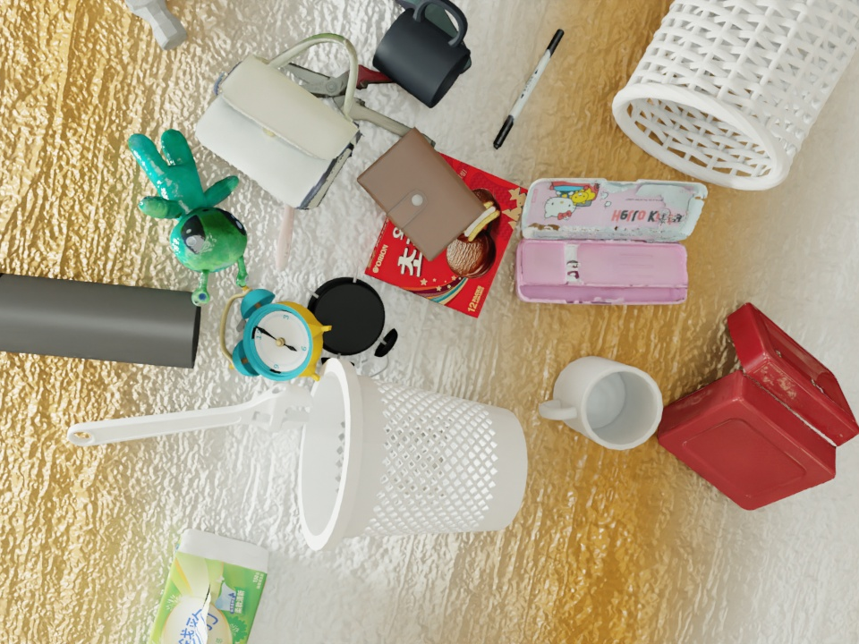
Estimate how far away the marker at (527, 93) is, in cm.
92.3
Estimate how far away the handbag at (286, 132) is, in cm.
85.1
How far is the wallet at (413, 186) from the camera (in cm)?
88.3
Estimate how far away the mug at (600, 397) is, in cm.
92.1
